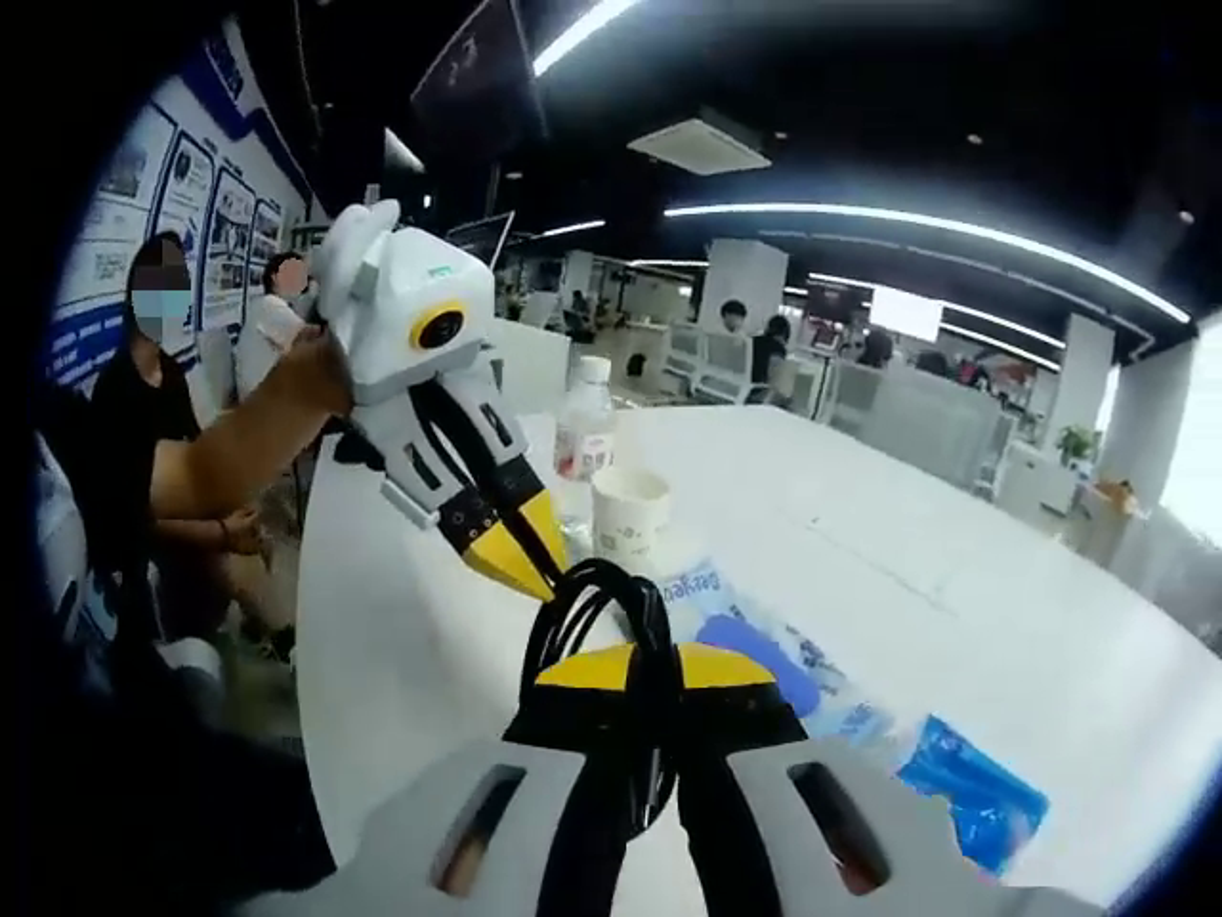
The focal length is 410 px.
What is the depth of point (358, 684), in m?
0.189
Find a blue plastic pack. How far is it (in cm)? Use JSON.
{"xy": [837, 715], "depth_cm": 21.9}
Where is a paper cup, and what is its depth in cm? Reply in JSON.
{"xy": [617, 530], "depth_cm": 33.5}
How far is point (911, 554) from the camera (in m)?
0.467
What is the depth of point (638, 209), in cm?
442.8
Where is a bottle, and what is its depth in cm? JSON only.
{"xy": [587, 415], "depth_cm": 36.8}
